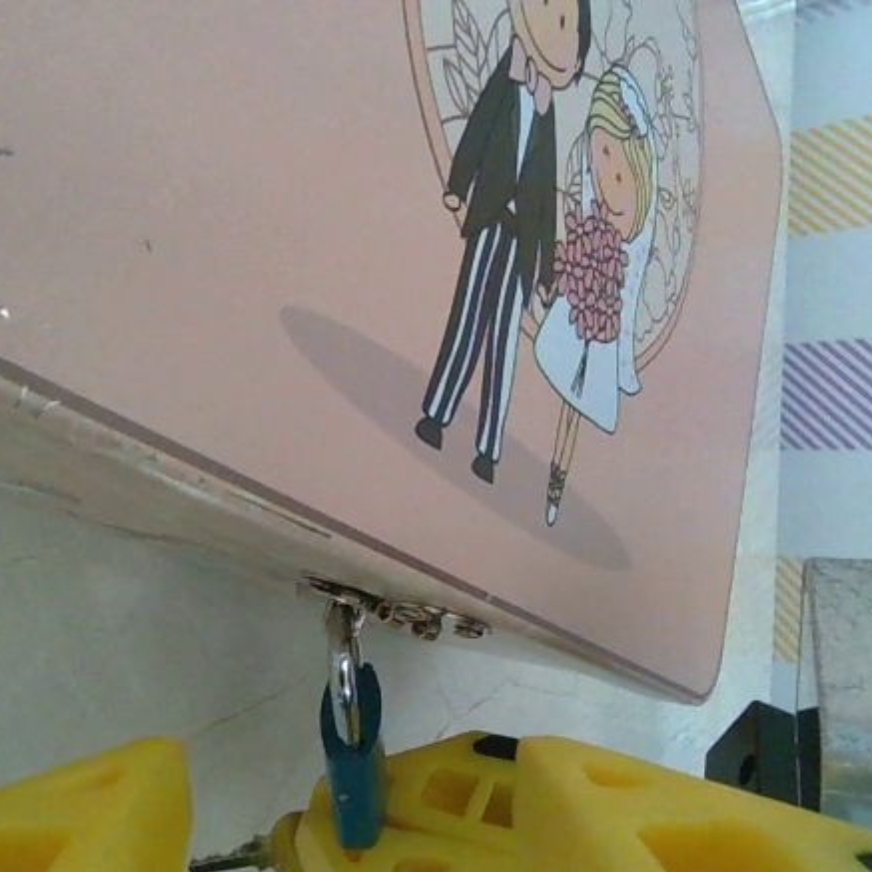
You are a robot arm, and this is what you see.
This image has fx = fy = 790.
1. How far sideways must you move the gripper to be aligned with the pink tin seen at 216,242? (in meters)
left: 0.014 m
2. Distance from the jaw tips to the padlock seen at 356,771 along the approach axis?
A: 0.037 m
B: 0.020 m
A: 0.037 m
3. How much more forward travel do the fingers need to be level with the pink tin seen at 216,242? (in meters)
0.013 m
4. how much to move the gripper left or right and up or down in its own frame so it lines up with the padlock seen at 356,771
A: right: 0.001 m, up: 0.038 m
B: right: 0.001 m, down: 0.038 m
B: right: 0.001 m, down: 0.038 m
